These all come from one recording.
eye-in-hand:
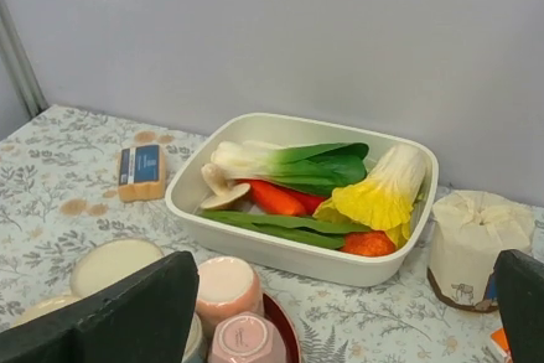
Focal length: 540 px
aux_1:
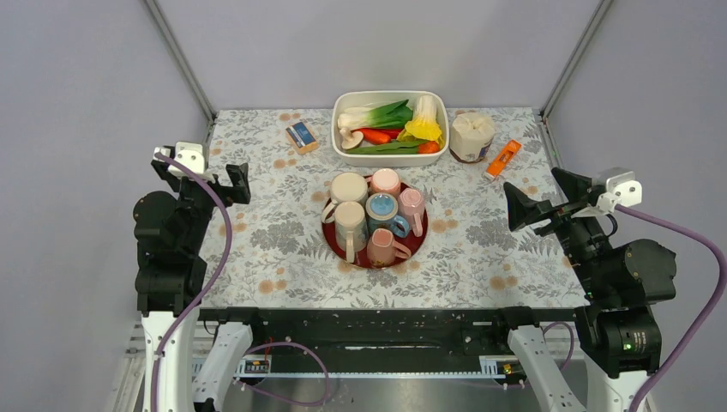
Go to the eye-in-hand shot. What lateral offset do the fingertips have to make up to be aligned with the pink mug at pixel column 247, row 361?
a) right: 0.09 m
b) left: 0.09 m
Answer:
b
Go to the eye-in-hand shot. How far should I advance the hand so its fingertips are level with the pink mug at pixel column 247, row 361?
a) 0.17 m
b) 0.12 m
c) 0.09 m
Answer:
b
